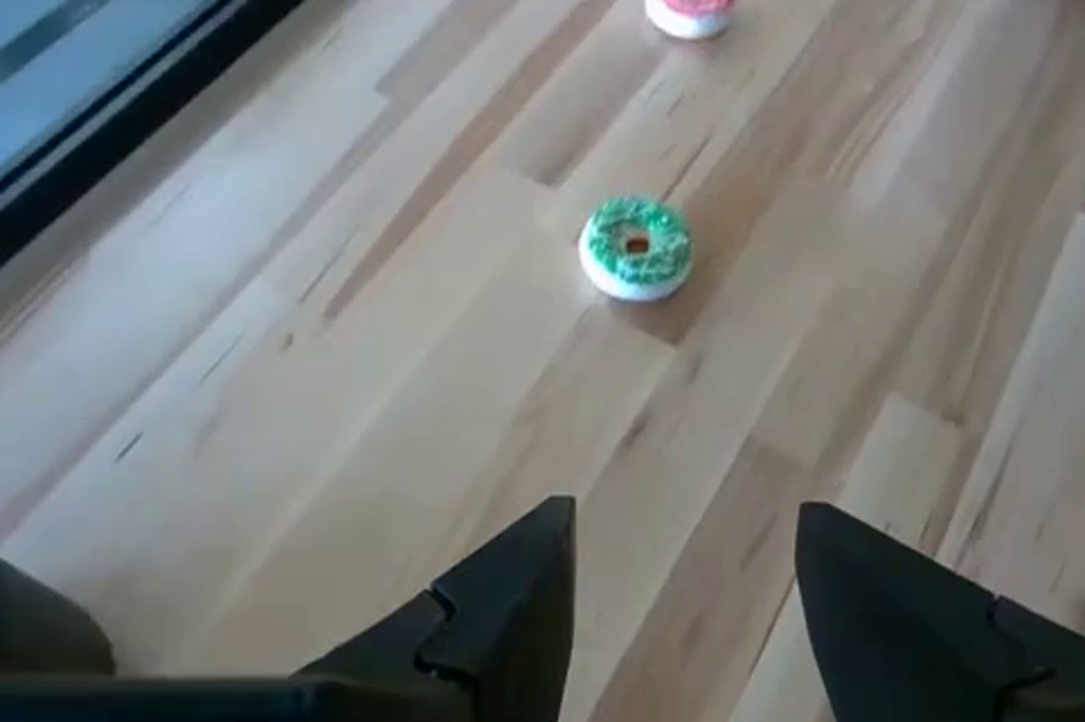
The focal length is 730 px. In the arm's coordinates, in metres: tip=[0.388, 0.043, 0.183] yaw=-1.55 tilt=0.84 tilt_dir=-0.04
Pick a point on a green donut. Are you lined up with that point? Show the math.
Green donut: at (633, 221)
Spot straight below the gripper: (631, 693)
Offset right in the image: about -0.002 m
Offset up in the image: about 0.195 m
Image right, in the arm's axes = (cos(yaw), sin(yaw)) = (cos(-1.55), sin(-1.55)) = (0.021, -1.000)
Image up, in the arm's axes = (-sin(yaw), cos(yaw)) = (1.000, 0.021)
Move = offset right * image right + offset up * image up = -0.002 * (0.021, -1.000) + 0.195 * (1.000, 0.021) = (0.195, 0.006) m
Goal = tip + move = (0.388, 0.043) + (0.195, 0.006) = (0.583, 0.049) m
Length of the move = sqrt(0.195^2 + 0.006^2) = 0.195 m
Lined up (within 0.02 m)? 0.195 >= 0.02, so no
